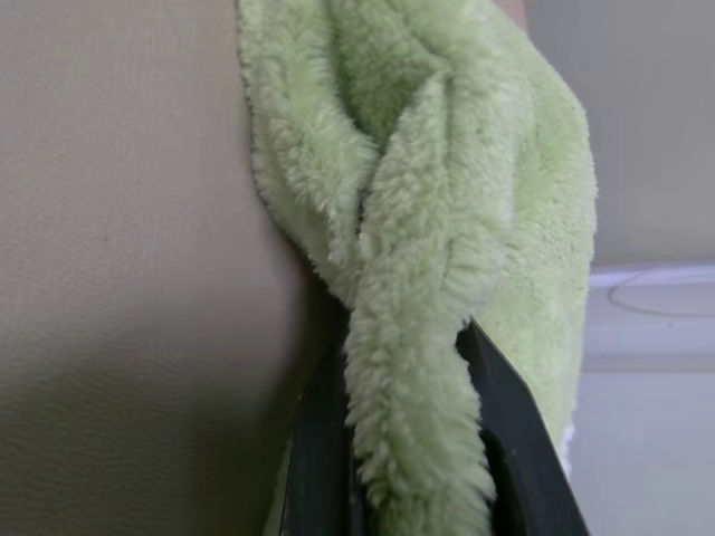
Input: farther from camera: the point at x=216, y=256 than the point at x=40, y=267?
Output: yep
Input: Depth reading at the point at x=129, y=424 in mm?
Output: 70 millimeters
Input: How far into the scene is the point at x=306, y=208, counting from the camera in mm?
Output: 77 millimeters
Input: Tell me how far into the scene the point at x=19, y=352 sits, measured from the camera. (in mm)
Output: 61 millimeters
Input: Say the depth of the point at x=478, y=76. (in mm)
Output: 63 millimeters
